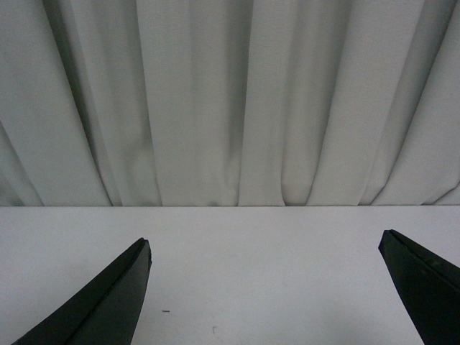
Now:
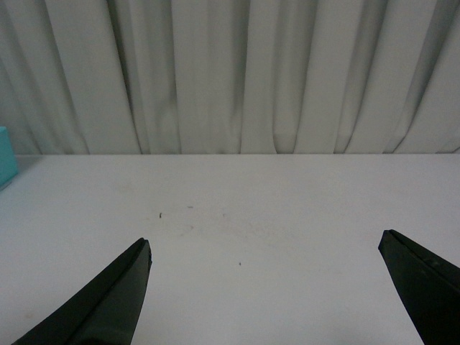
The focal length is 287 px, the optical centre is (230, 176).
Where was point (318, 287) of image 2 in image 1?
[318, 287]
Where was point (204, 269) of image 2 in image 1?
[204, 270]
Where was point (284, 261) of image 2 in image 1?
[284, 261]
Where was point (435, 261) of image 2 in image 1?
on the gripper
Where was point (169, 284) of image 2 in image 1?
[169, 285]
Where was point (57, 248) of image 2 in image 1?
[56, 248]
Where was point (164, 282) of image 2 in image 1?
[164, 282]
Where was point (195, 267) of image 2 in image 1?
[194, 267]
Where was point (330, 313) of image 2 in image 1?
[330, 313]
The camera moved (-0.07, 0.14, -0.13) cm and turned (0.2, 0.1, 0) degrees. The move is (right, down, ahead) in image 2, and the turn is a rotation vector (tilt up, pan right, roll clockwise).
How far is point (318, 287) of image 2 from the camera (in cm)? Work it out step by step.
Match in image 1: (318, 287)
Lens distortion: small
Without the rotation = (318, 287) rotated by (-0.2, -0.1, 0) degrees = (318, 288)
Parallax in y = 288 - 287 = 1 px, too small to triangulate
Depth by eye ≈ 37.3 cm
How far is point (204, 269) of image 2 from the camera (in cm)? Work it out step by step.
Match in image 1: (204, 270)
Lens distortion: small
Without the rotation = (204, 270) rotated by (-0.2, -0.1, 0) degrees = (203, 271)
Parallax in y = 271 - 269 = 2 px, too small to triangulate
Depth by eye ≈ 40.1 cm
